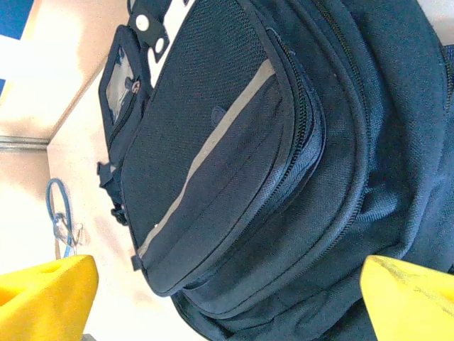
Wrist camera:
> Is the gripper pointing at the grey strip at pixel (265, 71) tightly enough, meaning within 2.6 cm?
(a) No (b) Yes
(a)
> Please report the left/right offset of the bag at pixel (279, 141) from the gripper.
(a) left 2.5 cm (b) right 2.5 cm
(b)
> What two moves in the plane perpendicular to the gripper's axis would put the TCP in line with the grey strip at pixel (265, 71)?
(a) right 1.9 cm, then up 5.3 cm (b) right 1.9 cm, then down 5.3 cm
(a)
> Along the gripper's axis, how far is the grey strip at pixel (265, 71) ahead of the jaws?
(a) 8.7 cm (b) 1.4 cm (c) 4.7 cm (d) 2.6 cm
(a)
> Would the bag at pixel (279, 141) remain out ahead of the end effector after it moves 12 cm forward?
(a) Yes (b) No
(b)
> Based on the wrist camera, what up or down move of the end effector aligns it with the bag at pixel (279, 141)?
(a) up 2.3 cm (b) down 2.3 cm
(a)
